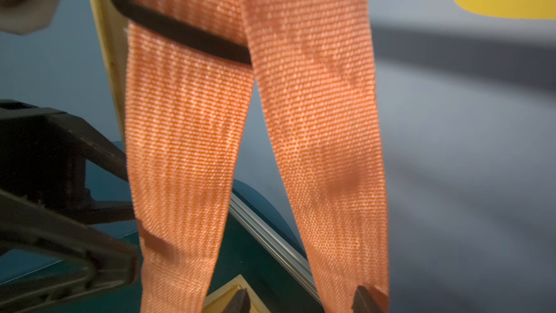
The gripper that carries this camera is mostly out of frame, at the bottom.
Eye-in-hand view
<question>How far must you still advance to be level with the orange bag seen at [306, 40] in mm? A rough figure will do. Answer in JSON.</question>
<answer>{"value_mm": 20}</answer>
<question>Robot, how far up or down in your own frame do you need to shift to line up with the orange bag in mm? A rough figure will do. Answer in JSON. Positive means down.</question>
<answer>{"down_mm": -95}</answer>
